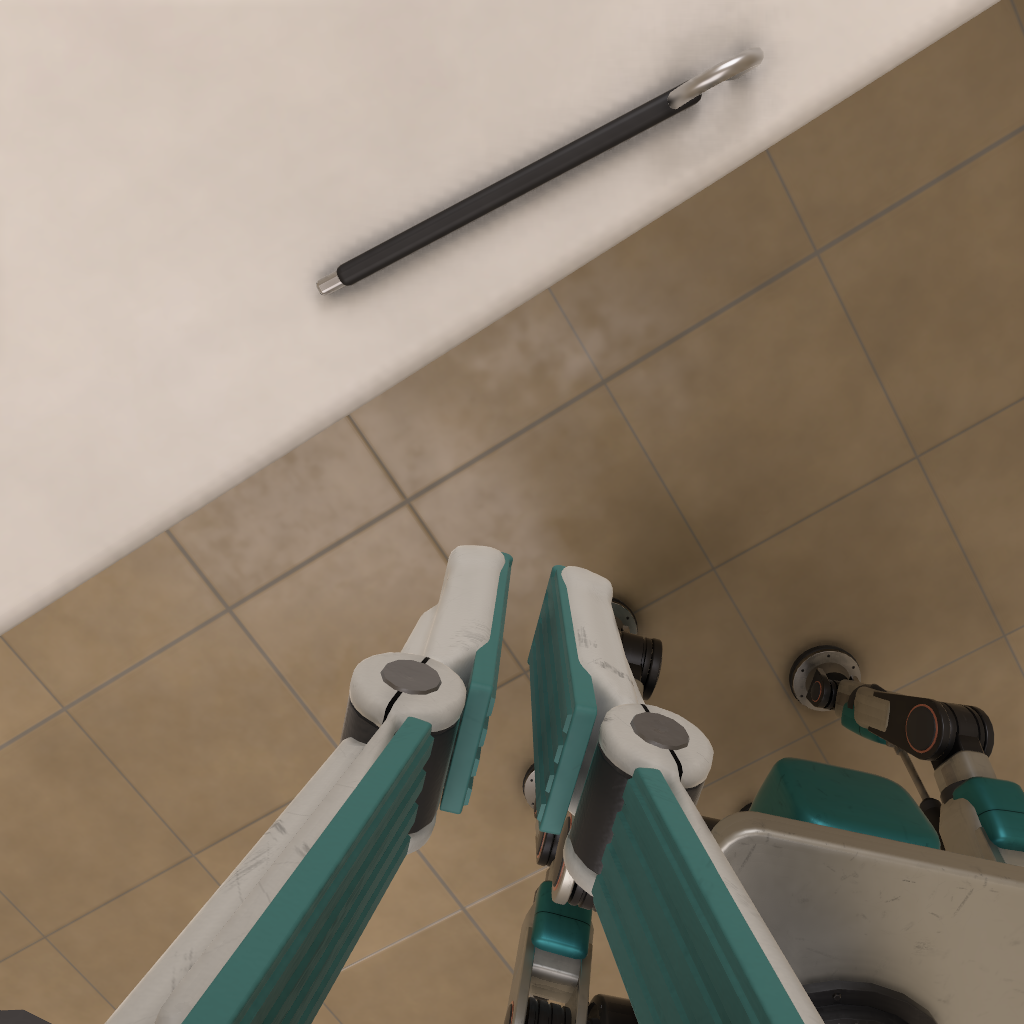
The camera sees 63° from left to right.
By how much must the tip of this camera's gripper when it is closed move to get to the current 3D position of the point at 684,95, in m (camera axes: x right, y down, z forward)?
(0.055, -0.162, 0.104)

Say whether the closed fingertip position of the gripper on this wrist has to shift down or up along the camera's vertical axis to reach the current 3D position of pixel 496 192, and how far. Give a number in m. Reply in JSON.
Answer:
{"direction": "up", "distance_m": 0.138}

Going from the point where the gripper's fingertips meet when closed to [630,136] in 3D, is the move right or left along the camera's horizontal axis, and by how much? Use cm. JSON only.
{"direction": "right", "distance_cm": 3.9}

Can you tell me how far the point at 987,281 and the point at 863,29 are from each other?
2.907ft

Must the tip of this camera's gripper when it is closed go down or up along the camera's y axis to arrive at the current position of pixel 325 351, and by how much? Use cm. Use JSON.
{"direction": "up", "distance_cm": 8.7}

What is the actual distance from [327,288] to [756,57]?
163 millimetres

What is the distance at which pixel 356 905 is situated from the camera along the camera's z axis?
9.9 centimetres

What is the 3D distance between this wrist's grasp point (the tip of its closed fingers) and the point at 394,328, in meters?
0.181

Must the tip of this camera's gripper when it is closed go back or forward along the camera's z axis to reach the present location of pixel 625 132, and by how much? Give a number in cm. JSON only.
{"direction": "forward", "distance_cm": 11.9}

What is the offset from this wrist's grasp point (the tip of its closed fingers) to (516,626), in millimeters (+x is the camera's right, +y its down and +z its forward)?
(5, 134, 1006)

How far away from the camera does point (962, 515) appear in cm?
112.3

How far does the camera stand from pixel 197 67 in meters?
0.291

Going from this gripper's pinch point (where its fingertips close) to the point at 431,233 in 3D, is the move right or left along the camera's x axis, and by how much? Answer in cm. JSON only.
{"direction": "left", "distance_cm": 3.0}

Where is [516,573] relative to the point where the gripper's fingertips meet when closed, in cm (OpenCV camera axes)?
(0.5, 5.8, 98.2)

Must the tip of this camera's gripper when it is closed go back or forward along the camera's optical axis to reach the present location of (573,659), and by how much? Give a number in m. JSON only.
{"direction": "back", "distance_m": 0.028}

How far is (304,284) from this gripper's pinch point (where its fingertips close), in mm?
196

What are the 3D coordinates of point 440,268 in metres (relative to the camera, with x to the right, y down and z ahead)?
(-0.026, -0.090, 0.311)

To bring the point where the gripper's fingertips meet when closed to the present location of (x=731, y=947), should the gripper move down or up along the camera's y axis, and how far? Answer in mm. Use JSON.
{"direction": "down", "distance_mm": 20}

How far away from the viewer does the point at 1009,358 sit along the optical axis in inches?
41.74
